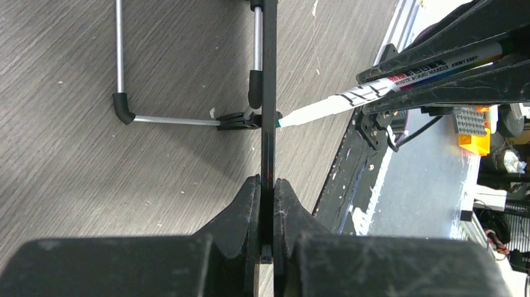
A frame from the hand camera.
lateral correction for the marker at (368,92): Right
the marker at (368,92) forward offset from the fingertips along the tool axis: 1.9 inches
